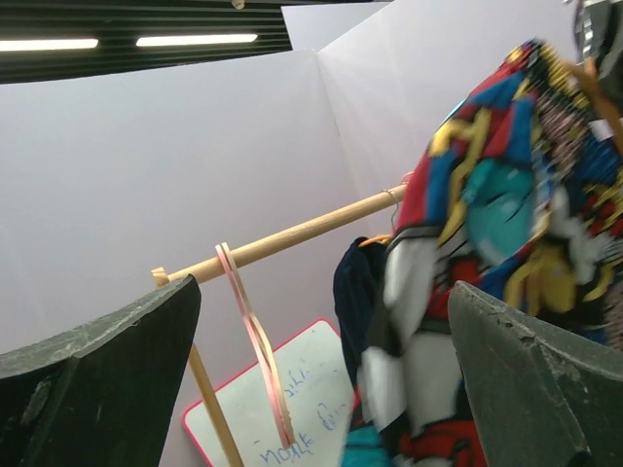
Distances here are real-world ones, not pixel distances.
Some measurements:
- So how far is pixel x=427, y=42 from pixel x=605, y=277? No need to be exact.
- 78 cm
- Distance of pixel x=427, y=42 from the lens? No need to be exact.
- 90 cm
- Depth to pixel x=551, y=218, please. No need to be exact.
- 23 cm
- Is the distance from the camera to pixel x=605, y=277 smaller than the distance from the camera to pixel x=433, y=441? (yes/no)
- no
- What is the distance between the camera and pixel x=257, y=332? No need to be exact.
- 56 cm
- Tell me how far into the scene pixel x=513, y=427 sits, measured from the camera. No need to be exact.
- 9 cm
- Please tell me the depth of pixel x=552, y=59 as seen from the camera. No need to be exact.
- 24 cm
